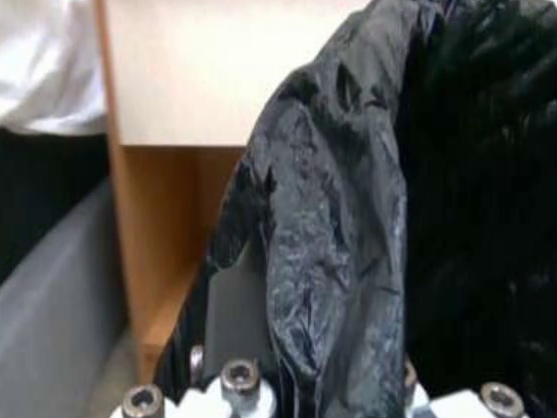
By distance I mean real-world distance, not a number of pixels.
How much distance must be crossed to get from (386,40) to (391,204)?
0.049 meters

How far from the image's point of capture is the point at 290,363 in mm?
95

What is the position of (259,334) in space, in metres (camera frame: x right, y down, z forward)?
(-0.004, 0.021, 0.105)

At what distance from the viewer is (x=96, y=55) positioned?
22.07 inches

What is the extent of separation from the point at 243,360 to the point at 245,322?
1.2cm

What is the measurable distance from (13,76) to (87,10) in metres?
0.178

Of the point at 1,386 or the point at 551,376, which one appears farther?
the point at 1,386

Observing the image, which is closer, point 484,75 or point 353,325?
point 353,325

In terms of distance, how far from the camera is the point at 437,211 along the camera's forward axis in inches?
7.94

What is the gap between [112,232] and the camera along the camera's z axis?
0.710 metres

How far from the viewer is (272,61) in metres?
0.495

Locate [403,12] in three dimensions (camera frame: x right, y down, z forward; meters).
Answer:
(0.036, -0.043, 0.149)

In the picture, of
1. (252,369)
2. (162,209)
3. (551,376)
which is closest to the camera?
(252,369)

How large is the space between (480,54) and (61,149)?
0.550 metres

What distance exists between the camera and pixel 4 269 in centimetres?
49.6

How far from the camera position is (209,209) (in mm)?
890

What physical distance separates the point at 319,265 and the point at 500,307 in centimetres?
15.0

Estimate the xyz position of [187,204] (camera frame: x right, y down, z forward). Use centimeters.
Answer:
(-15.0, -0.6, 79.5)

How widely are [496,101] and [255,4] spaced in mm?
332

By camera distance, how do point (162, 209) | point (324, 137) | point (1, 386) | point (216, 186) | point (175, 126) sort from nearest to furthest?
point (324, 137), point (1, 386), point (175, 126), point (162, 209), point (216, 186)

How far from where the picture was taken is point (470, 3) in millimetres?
161

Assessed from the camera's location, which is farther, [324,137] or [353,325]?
[324,137]

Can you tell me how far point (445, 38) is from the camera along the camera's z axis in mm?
161
